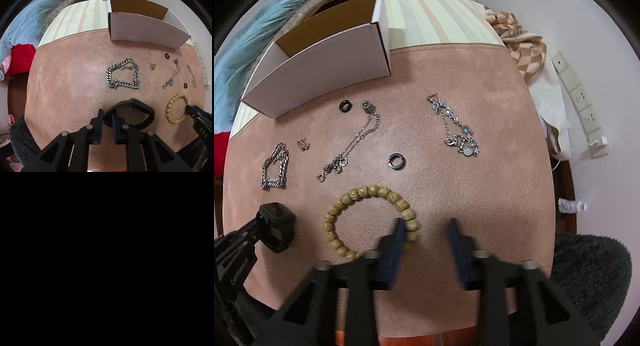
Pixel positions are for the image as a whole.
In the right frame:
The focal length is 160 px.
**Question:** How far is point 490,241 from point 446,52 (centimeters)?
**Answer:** Roughly 20.8 cm.

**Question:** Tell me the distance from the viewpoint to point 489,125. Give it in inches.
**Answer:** That's 5.5 in.

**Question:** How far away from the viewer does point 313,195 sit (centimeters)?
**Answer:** Somewhere near 12.9 cm.

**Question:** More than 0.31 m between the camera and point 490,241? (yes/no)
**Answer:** No

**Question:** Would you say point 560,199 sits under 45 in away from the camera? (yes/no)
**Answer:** Yes

